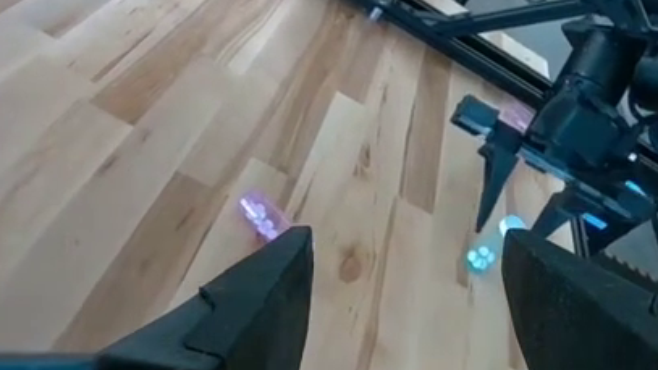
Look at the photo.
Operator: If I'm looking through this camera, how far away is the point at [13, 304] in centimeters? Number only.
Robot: 30.6
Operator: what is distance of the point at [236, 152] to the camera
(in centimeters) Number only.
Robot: 44.3
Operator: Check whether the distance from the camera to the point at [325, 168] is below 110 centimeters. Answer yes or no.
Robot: Yes.
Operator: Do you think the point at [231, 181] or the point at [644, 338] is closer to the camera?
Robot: point at [644, 338]
